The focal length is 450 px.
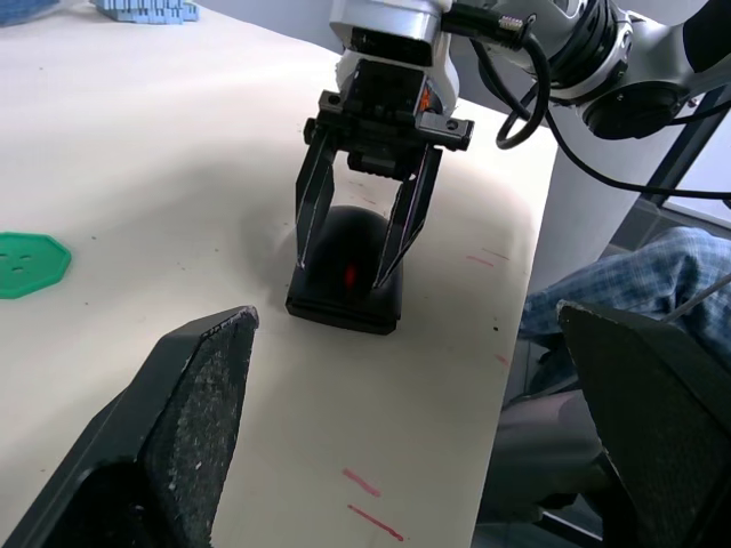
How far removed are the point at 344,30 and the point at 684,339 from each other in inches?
6.60

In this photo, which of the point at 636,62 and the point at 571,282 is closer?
the point at 636,62

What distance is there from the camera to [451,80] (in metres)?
0.239

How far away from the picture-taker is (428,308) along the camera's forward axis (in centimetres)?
26.5

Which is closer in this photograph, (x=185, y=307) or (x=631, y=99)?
(x=185, y=307)

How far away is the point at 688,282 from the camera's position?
733 mm

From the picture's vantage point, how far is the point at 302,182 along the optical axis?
0.242 meters

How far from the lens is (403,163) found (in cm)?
24.8

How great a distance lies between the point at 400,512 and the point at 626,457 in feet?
0.355

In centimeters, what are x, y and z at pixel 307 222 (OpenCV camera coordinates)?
(-3.1, -2.7, 24.2)

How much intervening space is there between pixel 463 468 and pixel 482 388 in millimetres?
50

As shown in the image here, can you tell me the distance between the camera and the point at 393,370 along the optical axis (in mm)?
219

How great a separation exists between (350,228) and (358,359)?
9.1cm

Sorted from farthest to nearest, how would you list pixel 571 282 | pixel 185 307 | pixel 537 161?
pixel 571 282 > pixel 537 161 > pixel 185 307

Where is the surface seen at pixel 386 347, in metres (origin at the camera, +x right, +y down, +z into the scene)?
(0.011, 0.039, 0.230)

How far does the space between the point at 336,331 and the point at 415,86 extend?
129mm

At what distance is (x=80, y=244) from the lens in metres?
0.239

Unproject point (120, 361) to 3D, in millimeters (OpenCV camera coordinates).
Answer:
(-102, 37, 186)

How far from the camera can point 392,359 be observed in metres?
0.225

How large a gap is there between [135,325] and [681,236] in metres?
0.833

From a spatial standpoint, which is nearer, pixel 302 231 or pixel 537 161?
pixel 302 231

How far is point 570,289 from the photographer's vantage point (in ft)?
2.789

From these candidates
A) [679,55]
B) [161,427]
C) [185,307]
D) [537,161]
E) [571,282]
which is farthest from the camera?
[571,282]
